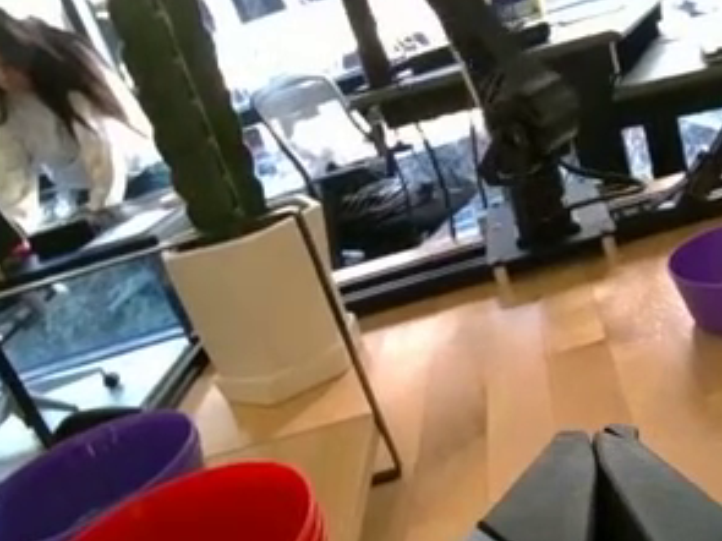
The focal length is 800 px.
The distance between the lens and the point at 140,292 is 331.7 centimeters.
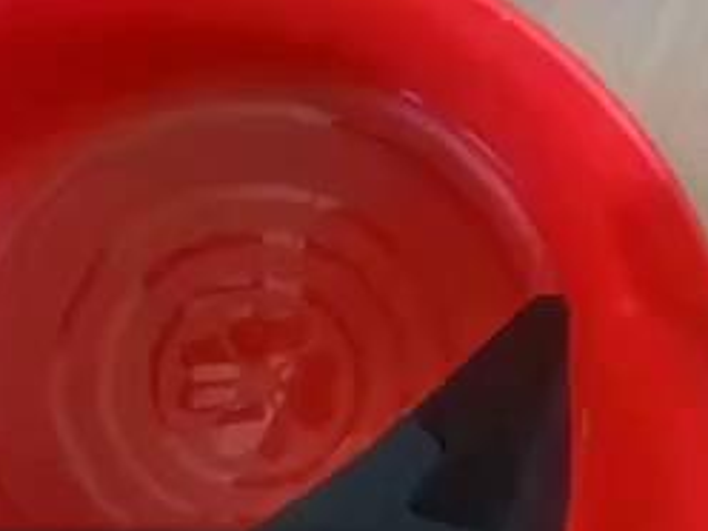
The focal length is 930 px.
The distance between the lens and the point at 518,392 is 7.7 centimeters.
